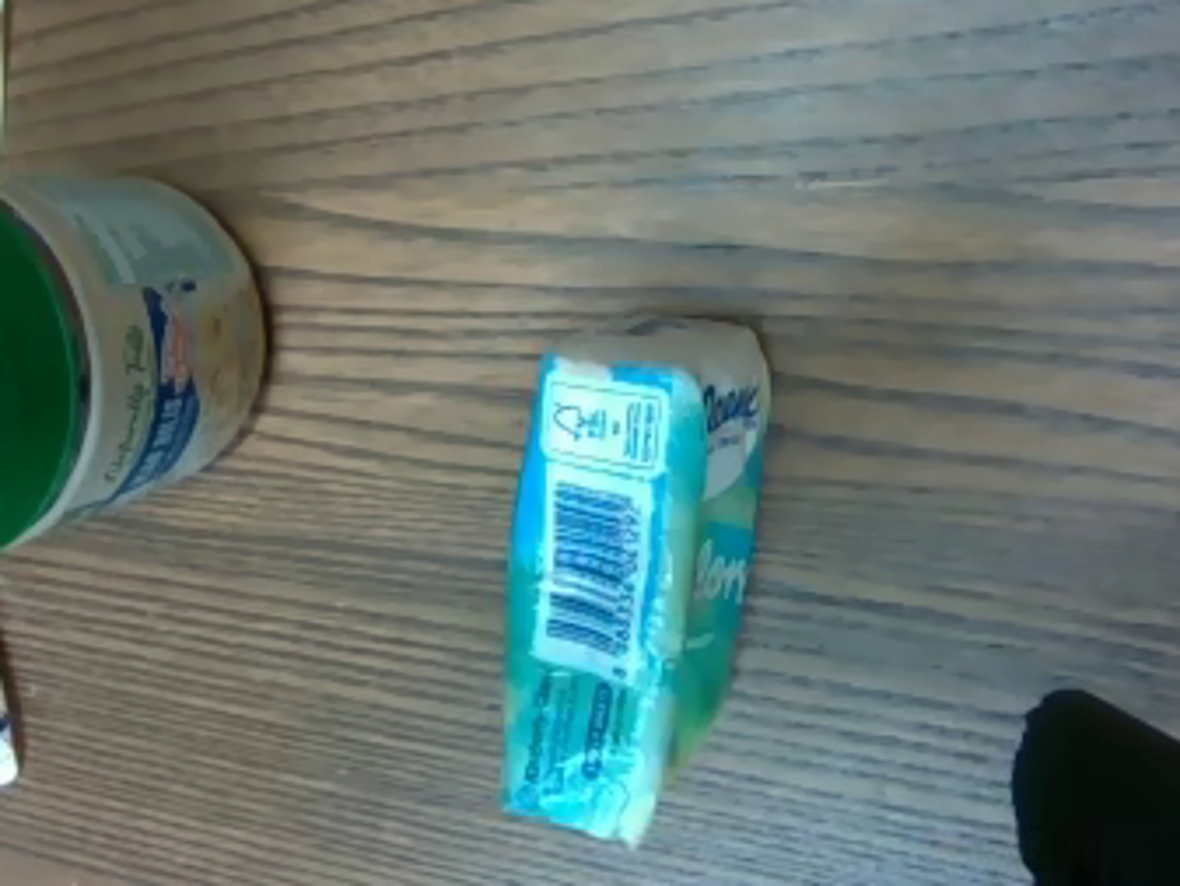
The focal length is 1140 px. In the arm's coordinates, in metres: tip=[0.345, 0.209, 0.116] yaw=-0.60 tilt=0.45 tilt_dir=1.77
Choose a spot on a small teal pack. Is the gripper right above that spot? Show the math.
Small teal pack: at (632, 576)
Where the gripper would land: (641, 516)
Error right in the image ≈ -0.001 m
Error up in the image ≈ -0.009 m
Image right, in the arm's axes = (cos(yaw), sin(yaw)) = (cos(-0.60), sin(-0.60)) = (0.825, -0.565)
Image up, in the arm's axes = (-sin(yaw), cos(yaw)) = (0.565, 0.825)
Move = error right × image right + error up × image up = -0.001 × (0.825, -0.565) + (-0.009) × (0.565, 0.825) = (-0.006, -0.007) m
Target = tip + move = (0.345, 0.209) + (-0.006, -0.007) = (0.339, 0.202) m
Distance to move = √((-0.006)² + (-0.007)²) = 0.009 m
Lined up (within 0.02 m)? 0.009 < 0.02, so yes
